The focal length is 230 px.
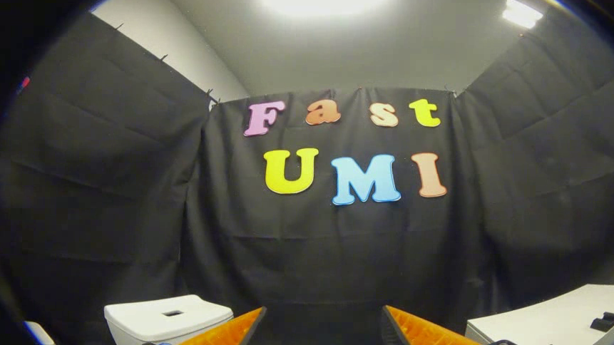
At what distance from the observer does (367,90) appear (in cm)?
154.1

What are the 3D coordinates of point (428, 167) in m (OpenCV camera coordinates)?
(0.681, -0.053, 1.197)

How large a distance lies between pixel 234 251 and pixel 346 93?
1375 mm

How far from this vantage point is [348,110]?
148.9cm

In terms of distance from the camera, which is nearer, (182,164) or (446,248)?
(446,248)

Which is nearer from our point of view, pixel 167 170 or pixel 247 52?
pixel 167 170

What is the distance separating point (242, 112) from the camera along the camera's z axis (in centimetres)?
160.2

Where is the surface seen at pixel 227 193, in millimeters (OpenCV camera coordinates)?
(-474, 128, 1327)

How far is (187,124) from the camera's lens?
1474 millimetres

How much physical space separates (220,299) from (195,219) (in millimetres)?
561

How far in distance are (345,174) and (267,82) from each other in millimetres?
2300

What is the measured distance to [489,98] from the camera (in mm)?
1120

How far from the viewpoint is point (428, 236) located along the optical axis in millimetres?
1044

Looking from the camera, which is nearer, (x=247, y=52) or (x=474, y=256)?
(x=474, y=256)

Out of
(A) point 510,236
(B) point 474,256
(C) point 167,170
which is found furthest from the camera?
(C) point 167,170

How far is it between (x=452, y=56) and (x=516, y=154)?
192.5 cm

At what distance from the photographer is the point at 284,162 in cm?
136.9

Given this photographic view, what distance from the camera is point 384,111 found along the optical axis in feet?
4.68

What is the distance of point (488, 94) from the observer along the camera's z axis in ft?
3.71

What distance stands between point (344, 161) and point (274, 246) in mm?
660

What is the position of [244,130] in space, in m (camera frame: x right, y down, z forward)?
(-0.425, -0.340, 1.535)

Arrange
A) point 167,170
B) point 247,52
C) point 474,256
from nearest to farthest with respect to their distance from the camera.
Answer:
1. point 474,256
2. point 167,170
3. point 247,52

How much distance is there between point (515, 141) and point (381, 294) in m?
1.20
